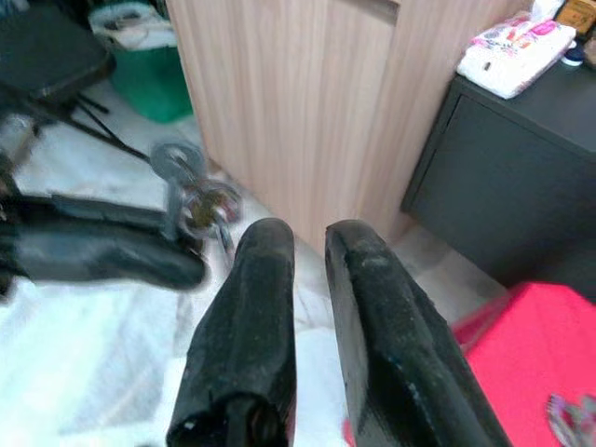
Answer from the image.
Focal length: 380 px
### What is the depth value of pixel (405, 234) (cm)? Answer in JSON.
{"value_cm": 101.8}

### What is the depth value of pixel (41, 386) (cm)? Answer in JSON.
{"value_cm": 83.4}

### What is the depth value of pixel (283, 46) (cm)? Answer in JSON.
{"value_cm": 58.2}

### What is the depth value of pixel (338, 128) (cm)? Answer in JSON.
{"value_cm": 59.5}

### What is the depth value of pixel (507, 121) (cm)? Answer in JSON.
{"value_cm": 56.1}

